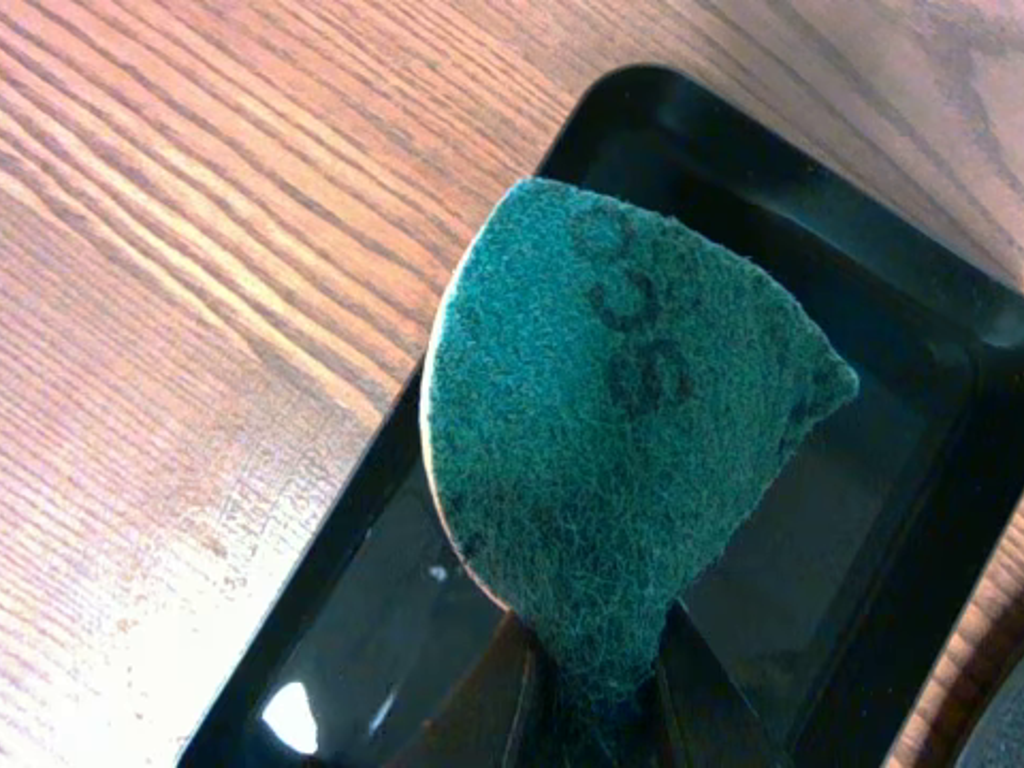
**Question:** To grasp the green sponge @ [636, 372], what opening width is needed? (in inches) Format: JSON
**Answer:** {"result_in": 1.7}

**Question:** what depth is the small rectangular black tray @ [826, 604] at
(in inches) Format: JSON
**Answer:** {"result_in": 10.0}

**Question:** what depth is the green sponge @ [636, 372] at
(in inches) Format: JSON
**Answer:** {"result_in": 3.3}

